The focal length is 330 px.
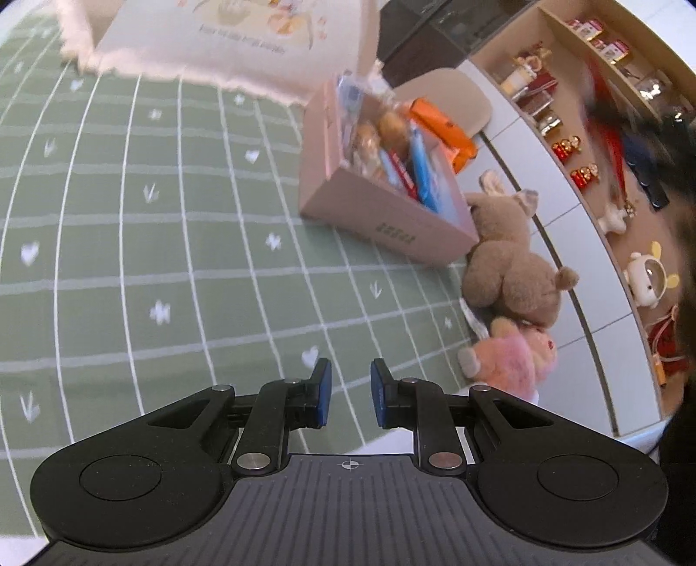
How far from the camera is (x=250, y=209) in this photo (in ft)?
0.864

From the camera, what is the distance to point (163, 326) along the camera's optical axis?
7.09 inches

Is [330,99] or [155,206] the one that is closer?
[155,206]

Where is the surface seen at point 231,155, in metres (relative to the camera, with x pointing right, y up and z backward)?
(-0.111, 0.126, -0.276)

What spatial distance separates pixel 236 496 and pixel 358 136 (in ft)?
1.313

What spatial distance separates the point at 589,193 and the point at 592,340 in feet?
2.069

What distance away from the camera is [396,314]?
31.5cm

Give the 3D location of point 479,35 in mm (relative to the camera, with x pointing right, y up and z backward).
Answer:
(642, 1239, -1145)

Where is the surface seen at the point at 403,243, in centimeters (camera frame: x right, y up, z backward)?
(5.8, 4.8, -34.7)

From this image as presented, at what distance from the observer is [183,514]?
0.135 ft

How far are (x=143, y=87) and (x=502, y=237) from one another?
18.92 inches

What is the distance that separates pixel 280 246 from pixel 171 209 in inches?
3.79

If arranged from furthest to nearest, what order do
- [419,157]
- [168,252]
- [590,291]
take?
[590,291]
[419,157]
[168,252]

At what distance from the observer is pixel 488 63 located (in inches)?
45.75

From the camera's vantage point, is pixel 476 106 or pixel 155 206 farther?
pixel 476 106

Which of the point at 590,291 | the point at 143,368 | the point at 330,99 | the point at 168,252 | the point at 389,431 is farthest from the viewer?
the point at 590,291

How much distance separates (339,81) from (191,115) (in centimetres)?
18.5

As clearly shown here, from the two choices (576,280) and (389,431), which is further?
(576,280)

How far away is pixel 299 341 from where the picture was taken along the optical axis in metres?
0.237

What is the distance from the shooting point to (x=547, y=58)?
1065mm

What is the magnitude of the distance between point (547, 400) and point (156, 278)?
1305 millimetres

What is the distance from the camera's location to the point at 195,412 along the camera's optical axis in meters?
0.081

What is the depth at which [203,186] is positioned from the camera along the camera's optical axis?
0.796 feet
